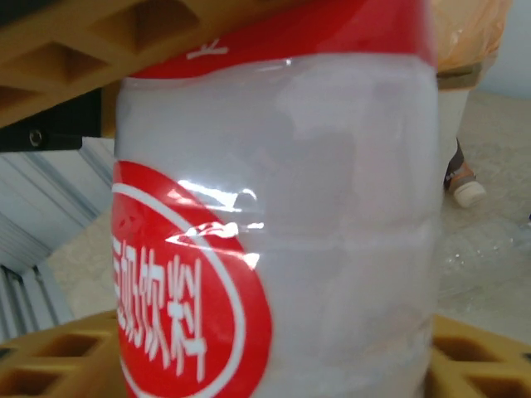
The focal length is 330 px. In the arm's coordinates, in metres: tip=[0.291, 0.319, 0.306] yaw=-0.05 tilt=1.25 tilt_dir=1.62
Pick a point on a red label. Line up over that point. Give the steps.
Red label: pixel (191, 306)
Going straight down, the gripper lands at: (265, 314)
Gap right in the picture ≈ -0.001 m
Gap up in the picture ≈ -0.017 m (measured in the arm's xy plane; from this camera angle, the point appears above the landing spot)
Picture right, in the arm's axes = (cos(yaw), sin(yaw)) = (cos(-0.05), sin(-0.05)) = (0.999, -0.050)
Picture up, in the arm's axes = (-sin(yaw), cos(yaw)) = (0.050, 0.999)
Move = gap right × picture right + gap up × picture up = -0.001 × (0.999, -0.050) + (-0.017) × (0.050, 0.999) = (-0.002, -0.017) m
New position = tip + move = (0.291, 0.319) + (-0.002, -0.017) = (0.289, 0.302) m
Length of the move = √((-0.002)² + (-0.017)²) = 0.017 m
Lined up to begin with (within 0.02 m)? 0.017 < 0.02, so yes
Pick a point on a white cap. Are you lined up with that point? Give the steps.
White cap: pixel (470, 195)
Going straight down, the gripper lands at: (265, 314)
Gap right in the picture ≈ 0.186 m
Gap up in the picture ≈ 0.241 m
Picture right, in the arm's axes = (cos(yaw), sin(yaw)) = (cos(-0.05), sin(-0.05)) = (0.999, -0.050)
Picture up, in the arm's axes = (-sin(yaw), cos(yaw)) = (0.050, 0.999)
Move = gap right × picture right + gap up × picture up = 0.186 × (0.999, -0.050) + 0.241 × (0.050, 0.999) = (0.198, 0.231) m
New position = tip + move = (0.291, 0.319) + (0.198, 0.231) = (0.489, 0.550) m
Length of the move = √(0.198² + 0.231²) = 0.304 m
Lined up (within 0.02 m)? 0.304 ≥ 0.02, so no
